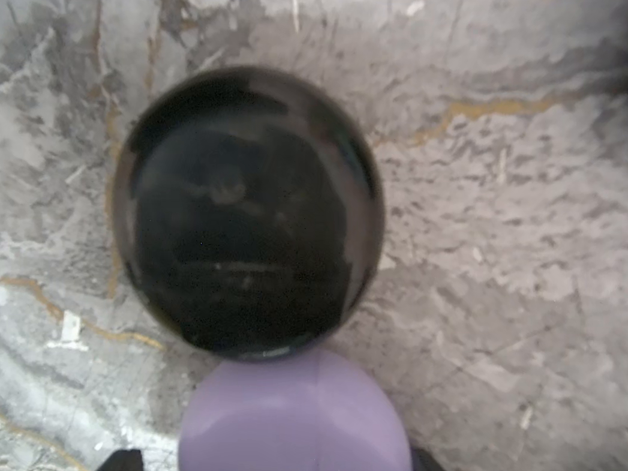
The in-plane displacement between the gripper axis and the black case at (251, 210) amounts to 4 mm left and 63 mm up.
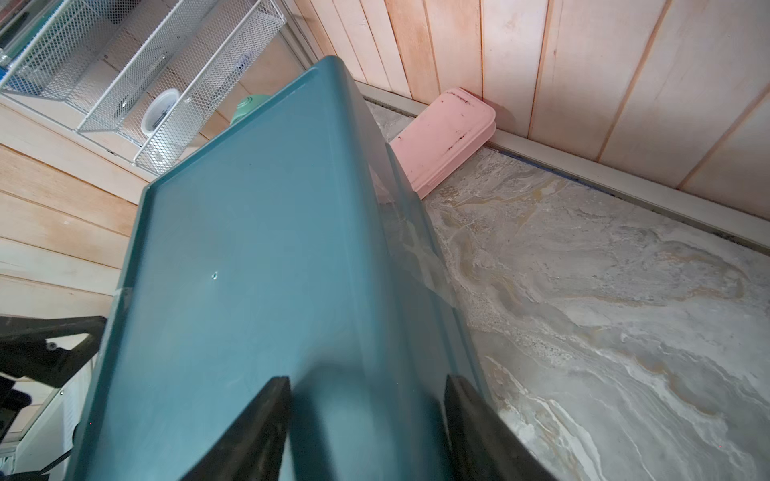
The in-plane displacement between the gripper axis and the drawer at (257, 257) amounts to 54 mm left and 22 mm up.
